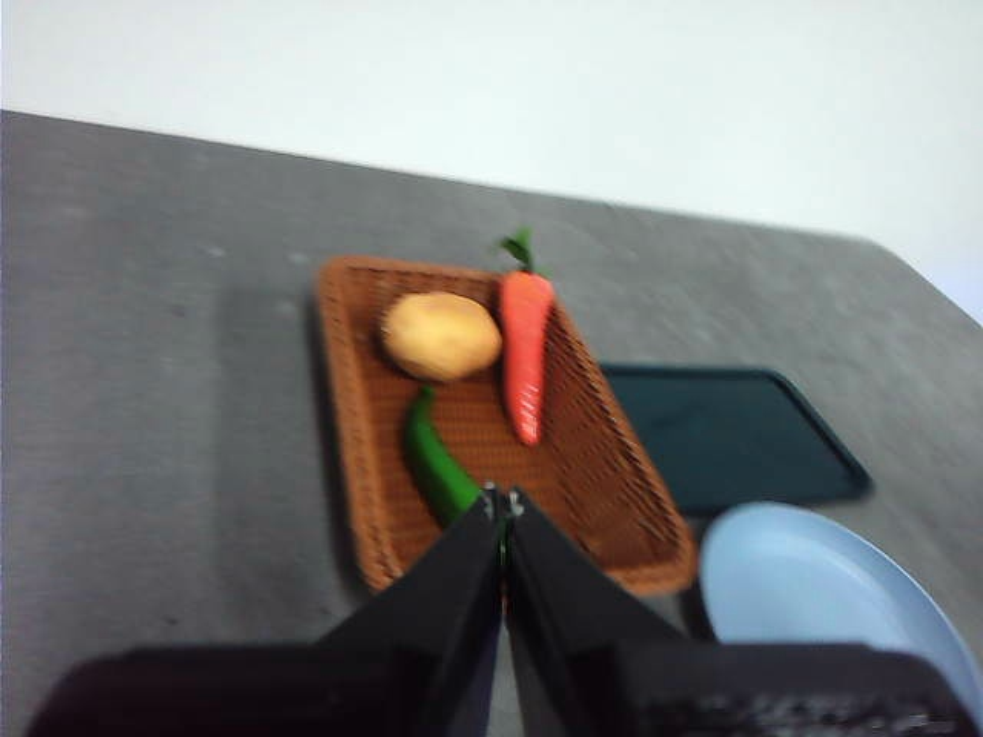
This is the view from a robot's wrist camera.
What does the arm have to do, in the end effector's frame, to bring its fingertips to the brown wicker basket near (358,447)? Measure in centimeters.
7.9cm to the left / 10.1cm down / 22.6cm forward
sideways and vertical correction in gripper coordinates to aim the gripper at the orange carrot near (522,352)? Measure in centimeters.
1.5cm to the right / 9.5cm down
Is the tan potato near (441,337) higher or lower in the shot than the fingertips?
higher
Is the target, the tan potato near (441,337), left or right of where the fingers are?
left
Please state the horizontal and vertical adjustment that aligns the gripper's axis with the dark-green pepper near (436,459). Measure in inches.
1.6in to the left / 5.0in down
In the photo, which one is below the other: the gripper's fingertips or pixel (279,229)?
the gripper's fingertips
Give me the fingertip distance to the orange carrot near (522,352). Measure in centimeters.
38.0cm
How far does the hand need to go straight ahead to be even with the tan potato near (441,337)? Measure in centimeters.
33.6cm
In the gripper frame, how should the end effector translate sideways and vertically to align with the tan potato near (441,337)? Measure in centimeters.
4.2cm to the left / 7.3cm down
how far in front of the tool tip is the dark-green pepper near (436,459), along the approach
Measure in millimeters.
262mm
